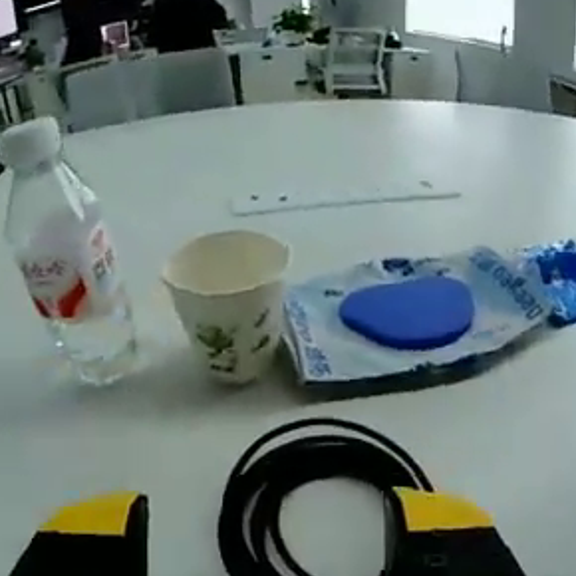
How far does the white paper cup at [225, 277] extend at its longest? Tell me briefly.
0.093 m.
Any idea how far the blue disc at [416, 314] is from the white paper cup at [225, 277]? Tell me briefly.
That's roughly 0.139 m.
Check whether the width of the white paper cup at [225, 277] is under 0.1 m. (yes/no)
yes
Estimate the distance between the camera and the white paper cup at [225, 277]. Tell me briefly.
I'd say 0.264 m.
